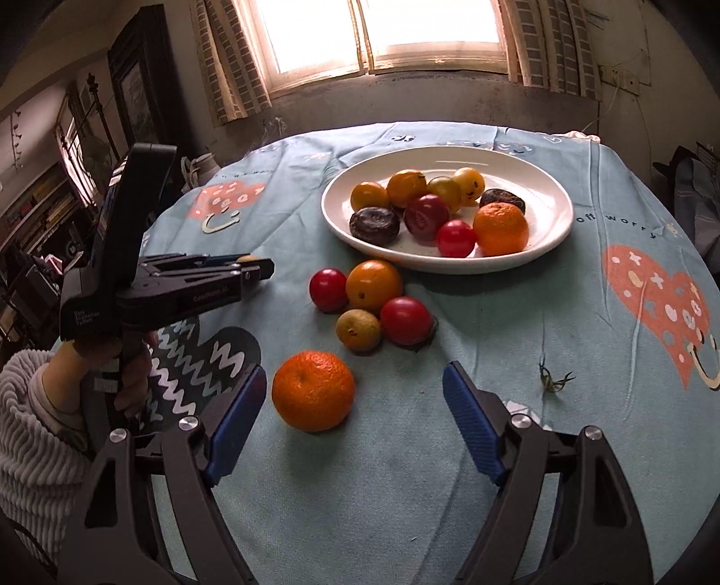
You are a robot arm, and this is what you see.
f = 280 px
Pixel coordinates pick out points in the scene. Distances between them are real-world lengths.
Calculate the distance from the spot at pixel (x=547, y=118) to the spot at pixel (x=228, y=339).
Roughly 46.3 in.
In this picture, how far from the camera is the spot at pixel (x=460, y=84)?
Close to 29.6 in.
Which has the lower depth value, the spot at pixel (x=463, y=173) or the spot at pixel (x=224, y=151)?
Going with the spot at pixel (x=463, y=173).
